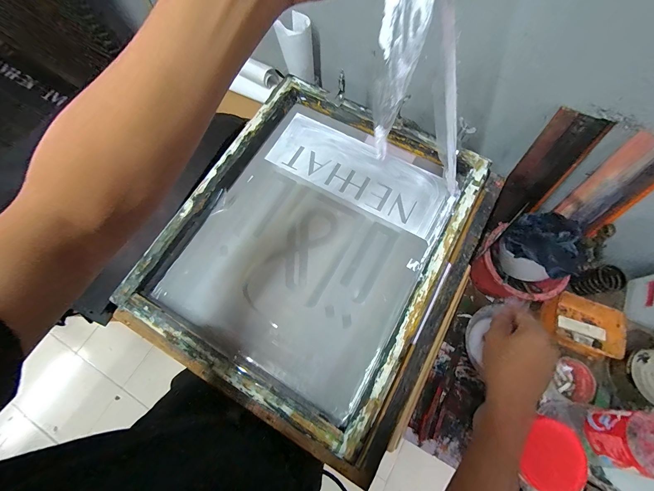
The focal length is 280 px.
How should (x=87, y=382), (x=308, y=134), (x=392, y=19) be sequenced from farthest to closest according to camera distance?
1. (x=87, y=382)
2. (x=308, y=134)
3. (x=392, y=19)

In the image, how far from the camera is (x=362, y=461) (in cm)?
41.1

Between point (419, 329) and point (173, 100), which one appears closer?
point (173, 100)

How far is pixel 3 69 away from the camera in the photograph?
4.604 ft

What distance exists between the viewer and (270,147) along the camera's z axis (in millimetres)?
599

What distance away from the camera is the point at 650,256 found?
0.651 metres

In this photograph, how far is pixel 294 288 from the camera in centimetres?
49.7

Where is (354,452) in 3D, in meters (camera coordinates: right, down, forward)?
(0.038, 0.282, 0.382)

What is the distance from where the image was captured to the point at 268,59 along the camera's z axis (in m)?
0.816

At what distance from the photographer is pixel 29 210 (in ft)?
0.641

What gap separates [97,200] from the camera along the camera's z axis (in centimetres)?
20.8

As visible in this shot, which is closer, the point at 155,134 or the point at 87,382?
the point at 155,134

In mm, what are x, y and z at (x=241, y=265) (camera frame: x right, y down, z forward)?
(-158, 36, 517)

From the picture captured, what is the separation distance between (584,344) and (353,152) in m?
0.609

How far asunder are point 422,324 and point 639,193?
1.534 feet

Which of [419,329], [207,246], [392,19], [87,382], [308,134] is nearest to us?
[392,19]

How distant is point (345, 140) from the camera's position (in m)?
0.592

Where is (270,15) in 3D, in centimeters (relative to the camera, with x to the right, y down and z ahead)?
(-3.9, -15.9, 19.4)

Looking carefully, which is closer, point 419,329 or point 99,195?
point 99,195

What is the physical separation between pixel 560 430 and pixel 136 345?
5.300ft

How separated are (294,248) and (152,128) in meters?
0.337

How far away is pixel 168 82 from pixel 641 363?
2.774ft

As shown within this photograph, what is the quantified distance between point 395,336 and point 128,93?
1.381ft
